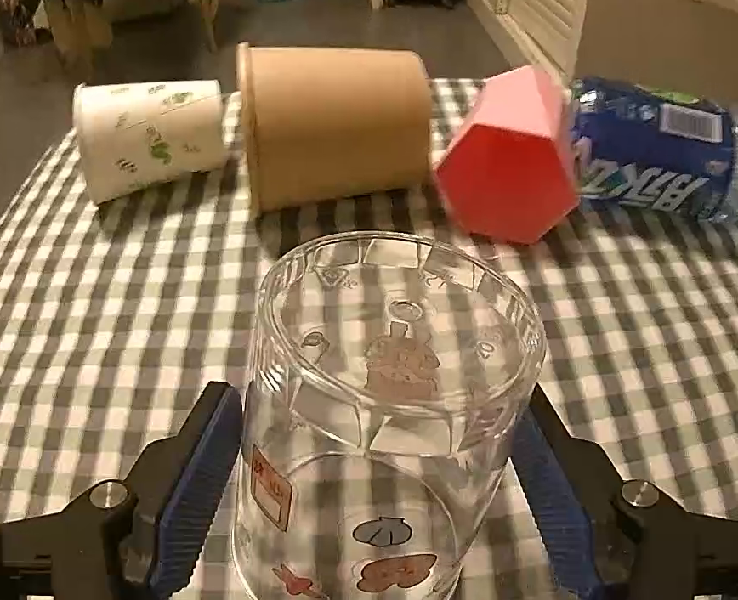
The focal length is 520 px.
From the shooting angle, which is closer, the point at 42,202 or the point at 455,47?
the point at 42,202

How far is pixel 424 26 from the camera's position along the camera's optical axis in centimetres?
182.9

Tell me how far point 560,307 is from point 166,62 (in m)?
1.848

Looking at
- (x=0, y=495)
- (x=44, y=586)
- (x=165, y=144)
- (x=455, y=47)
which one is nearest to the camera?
(x=44, y=586)

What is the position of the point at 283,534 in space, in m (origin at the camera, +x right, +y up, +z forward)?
(-0.018, -0.051, 0.105)

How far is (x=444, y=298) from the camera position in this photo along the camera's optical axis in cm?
10.5

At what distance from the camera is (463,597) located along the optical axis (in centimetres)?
14.8

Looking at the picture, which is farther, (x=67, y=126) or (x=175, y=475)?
(x=67, y=126)

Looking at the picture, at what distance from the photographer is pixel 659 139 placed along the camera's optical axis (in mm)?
228

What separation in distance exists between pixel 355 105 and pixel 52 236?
19.1 cm

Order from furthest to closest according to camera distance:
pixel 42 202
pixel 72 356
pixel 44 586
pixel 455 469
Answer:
pixel 42 202
pixel 72 356
pixel 455 469
pixel 44 586

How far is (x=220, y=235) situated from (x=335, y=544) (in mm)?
197

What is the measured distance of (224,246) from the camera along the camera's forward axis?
0.848 ft

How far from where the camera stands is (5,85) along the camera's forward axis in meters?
1.661

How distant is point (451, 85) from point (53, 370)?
325 mm

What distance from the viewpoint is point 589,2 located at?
91.9cm

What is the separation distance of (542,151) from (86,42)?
72.16 inches

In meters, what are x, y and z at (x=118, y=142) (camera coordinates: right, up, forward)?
(-0.133, 0.081, 0.245)

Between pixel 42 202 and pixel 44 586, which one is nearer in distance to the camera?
pixel 44 586

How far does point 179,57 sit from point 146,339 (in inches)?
71.03

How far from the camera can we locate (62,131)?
1.350 metres

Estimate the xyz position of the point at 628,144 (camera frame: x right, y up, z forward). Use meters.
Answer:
(0.131, 0.076, 0.232)

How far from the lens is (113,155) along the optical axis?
0.247 m
